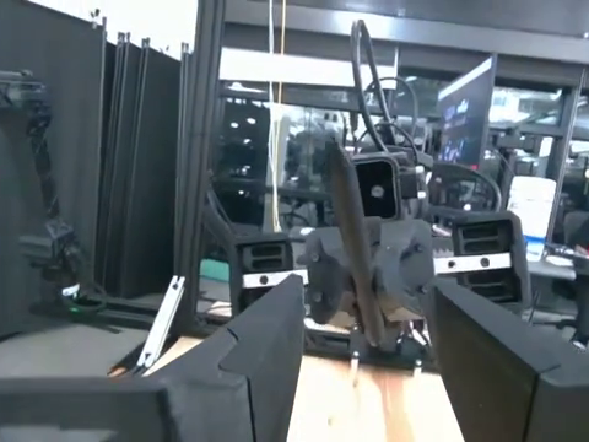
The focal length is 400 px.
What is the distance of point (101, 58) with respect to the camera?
2545 mm

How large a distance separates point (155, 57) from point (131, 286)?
160.5 cm

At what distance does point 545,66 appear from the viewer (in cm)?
310.5

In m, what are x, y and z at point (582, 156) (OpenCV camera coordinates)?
(2.536, -0.568, 3.255)

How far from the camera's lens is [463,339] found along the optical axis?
0.078 m

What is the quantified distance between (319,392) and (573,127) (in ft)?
12.230

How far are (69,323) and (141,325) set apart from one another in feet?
0.421

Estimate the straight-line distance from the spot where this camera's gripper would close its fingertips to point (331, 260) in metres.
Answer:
0.126

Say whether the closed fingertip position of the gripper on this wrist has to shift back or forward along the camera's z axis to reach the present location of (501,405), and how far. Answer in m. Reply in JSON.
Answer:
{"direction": "back", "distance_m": 0.042}

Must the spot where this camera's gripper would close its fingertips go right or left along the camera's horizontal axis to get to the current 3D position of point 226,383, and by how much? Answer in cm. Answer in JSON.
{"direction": "left", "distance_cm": 3.0}

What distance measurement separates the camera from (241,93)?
367.9 cm

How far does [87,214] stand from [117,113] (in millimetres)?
669

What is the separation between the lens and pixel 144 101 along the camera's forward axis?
110.47 inches

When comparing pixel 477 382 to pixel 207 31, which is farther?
pixel 207 31

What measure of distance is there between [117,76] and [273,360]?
9.739 ft

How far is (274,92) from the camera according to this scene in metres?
3.636

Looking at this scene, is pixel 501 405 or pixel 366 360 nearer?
pixel 501 405

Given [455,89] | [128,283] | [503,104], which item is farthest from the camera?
[503,104]

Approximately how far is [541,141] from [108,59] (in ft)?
11.309

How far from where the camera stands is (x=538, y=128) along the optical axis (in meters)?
3.309

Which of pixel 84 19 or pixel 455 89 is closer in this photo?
pixel 455 89

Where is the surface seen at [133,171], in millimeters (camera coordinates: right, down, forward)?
(-1072, -333, 2785)

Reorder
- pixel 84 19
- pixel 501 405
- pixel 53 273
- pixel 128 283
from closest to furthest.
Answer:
pixel 501 405 → pixel 53 273 → pixel 84 19 → pixel 128 283

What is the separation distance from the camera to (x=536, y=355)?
59 millimetres

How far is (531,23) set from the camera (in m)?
3.041

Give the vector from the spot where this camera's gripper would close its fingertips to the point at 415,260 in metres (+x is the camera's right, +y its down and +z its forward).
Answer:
(0.047, 0.004, 0.110)

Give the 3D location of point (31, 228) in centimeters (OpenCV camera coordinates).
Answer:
(-44.7, 1.4, 72.2)
